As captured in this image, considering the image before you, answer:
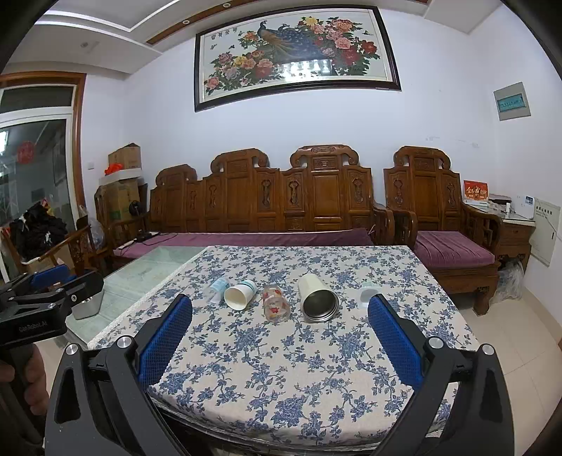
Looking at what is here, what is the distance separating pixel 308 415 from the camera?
25.8 centimetres

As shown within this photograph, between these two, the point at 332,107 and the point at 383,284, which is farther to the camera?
the point at 332,107

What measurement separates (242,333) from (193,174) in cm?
176.7

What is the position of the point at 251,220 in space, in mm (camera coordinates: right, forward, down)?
(-229, 1739, -135)

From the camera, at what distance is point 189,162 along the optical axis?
185.6 cm

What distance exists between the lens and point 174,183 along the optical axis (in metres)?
1.908

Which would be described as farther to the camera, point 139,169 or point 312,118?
point 139,169

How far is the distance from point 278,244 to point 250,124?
3.439ft

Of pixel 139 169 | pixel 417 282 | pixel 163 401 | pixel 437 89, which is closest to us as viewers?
pixel 163 401

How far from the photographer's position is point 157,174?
198.8 cm

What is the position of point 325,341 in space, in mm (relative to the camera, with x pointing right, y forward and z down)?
(101, 427, 229)

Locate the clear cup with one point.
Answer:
(218, 288)

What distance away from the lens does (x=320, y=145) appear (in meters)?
1.549

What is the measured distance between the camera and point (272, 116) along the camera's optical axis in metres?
1.569

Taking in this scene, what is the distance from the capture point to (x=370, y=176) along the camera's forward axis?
148.0 cm

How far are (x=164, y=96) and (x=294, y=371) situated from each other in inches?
100.79

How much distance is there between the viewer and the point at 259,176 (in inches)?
66.68

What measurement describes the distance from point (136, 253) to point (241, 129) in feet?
4.318
